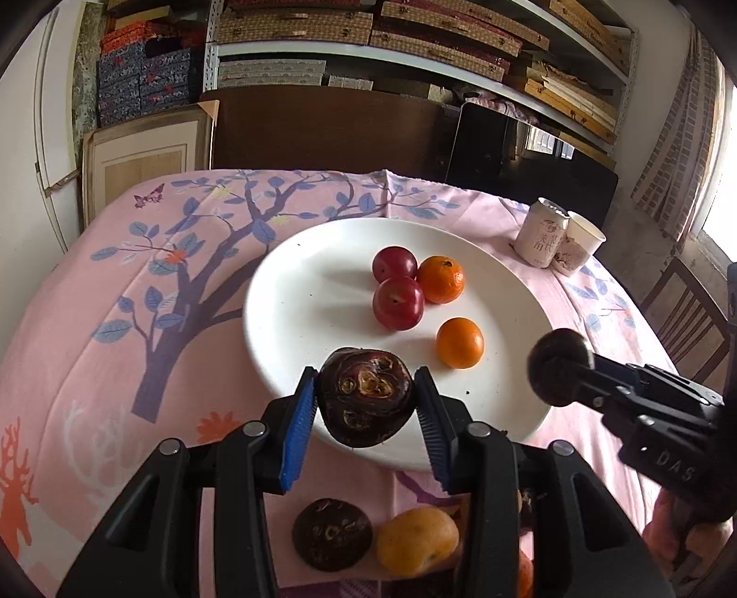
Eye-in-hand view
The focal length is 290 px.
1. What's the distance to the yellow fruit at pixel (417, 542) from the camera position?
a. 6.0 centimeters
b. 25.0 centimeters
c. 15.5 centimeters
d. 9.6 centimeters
d.
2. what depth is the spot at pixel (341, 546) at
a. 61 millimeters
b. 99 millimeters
b.
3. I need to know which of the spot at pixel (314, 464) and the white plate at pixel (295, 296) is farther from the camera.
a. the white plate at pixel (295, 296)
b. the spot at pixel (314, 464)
a.
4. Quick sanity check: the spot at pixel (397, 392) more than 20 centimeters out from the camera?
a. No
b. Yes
a.
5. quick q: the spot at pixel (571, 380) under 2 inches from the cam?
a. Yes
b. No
b.
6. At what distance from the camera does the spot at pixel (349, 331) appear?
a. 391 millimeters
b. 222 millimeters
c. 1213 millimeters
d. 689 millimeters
b.
